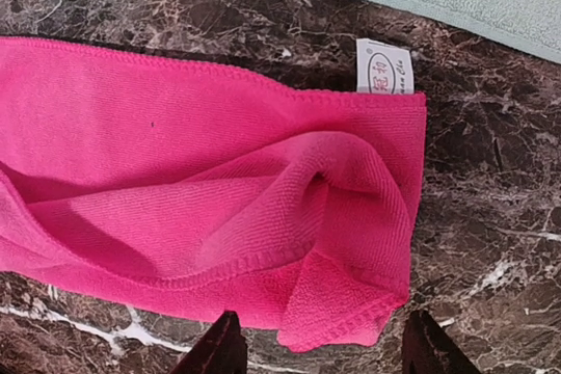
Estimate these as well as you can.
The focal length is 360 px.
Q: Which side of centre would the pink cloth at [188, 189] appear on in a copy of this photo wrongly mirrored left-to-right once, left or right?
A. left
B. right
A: B. right
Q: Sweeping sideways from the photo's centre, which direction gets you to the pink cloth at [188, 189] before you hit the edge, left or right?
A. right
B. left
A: B. left
